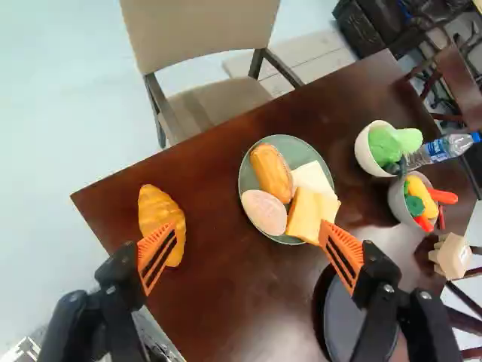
The pinkish round @ (263, 213) is approximately 6.8 centimeters in width.
The roll @ (271, 171) is at a depth of 36.4 centimeters.
In this photo, of the bottle @ (438, 148) and the pinkish round @ (263, 213), the one closer to the camera is the pinkish round.
Measured from the camera, the croissant @ (154, 208) is 28.9 centimeters away.
Lengthwise, the pinkish round @ (263, 213) comes in at around 11.0 centimeters.
